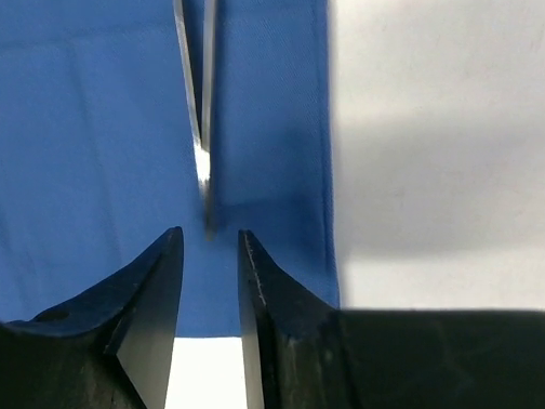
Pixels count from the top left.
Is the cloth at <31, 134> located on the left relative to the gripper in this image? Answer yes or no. yes
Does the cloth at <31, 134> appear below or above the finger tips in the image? above
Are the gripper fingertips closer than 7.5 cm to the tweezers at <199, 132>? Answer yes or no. yes
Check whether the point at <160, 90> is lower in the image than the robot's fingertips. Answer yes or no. no
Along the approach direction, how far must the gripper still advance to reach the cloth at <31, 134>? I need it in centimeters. about 4.0 cm
